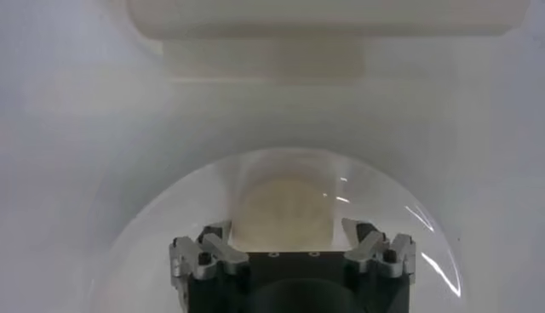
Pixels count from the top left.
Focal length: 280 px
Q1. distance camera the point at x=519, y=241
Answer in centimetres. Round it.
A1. 27 centimetres

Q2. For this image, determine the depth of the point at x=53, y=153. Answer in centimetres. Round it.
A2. 22 centimetres

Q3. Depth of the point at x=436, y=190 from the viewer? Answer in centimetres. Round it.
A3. 26 centimetres

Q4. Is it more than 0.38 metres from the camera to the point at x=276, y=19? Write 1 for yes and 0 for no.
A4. 0

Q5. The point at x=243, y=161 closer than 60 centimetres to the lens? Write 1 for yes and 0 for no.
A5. 1

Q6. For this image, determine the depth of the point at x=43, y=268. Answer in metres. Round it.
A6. 0.22 metres

